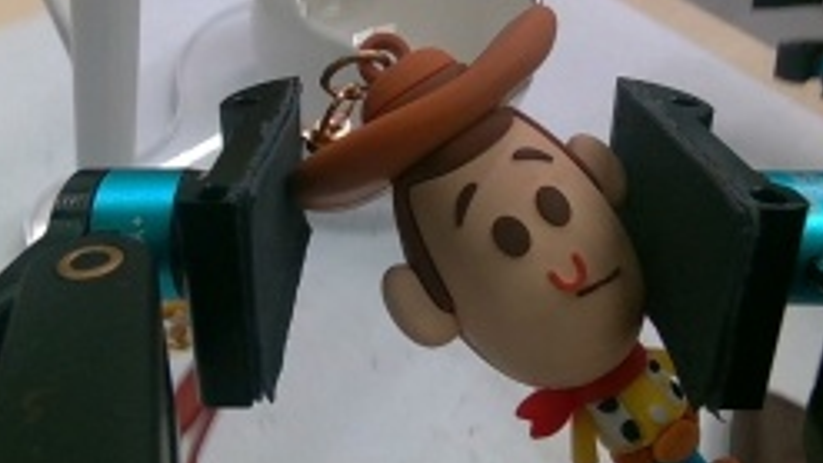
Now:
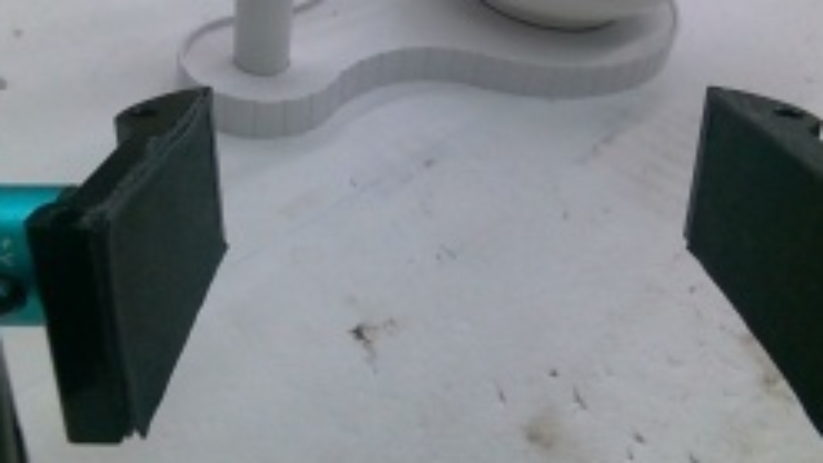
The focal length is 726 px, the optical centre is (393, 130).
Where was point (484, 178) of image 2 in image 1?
[307, 331]
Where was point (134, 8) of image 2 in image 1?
out of view
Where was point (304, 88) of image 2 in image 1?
hidden
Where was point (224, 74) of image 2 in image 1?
hidden
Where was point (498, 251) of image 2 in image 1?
[312, 412]
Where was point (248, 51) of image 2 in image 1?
hidden
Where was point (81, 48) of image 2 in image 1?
out of view
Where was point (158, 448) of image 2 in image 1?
out of view
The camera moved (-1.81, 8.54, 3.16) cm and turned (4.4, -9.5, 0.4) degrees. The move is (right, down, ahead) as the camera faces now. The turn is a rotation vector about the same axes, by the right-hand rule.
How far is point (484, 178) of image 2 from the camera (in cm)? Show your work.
Match in image 1: (307, 331)
Lens distortion: small
With the camera's turn undone = (307, 331) rotated by (-4.4, 9.5, -0.4) degrees = (429, 391)
Shift in y = 391 − 178 = 213 px
Pixels from centre = 391 − 130 = 261 px
Depth = (focal length × move down − pixels from centre × move ahead) ÷ shift = (726 × 8.54 − 261 × 3.16) ÷ 213 = (6200.04 − 824.76) ÷ 213 = 5375.28 ÷ 213 = 25.2 cm
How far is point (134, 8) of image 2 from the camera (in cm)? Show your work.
Match in image 1: out of view, so can't triangulate
Depth ≈ 30.1 cm
